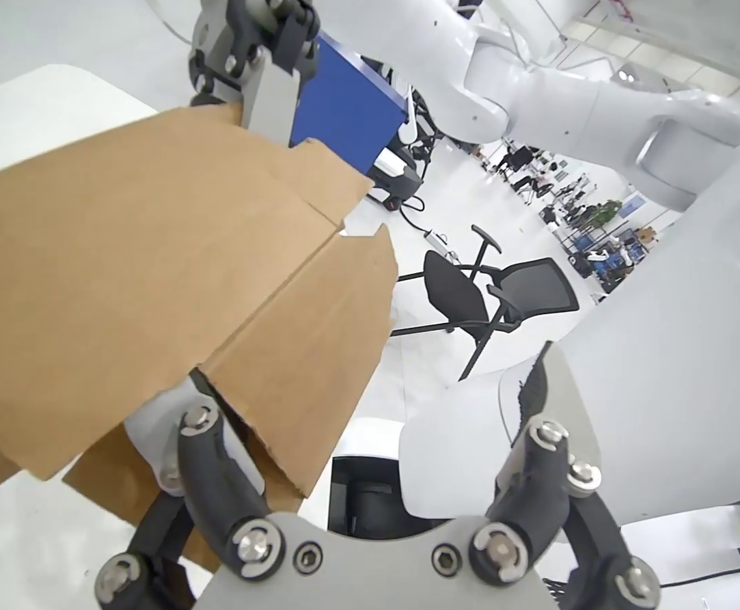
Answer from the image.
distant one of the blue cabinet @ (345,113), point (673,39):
point (673,39)
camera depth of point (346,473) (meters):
0.85
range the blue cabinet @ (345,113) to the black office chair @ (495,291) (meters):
0.96
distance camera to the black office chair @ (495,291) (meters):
1.34
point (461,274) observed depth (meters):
1.81
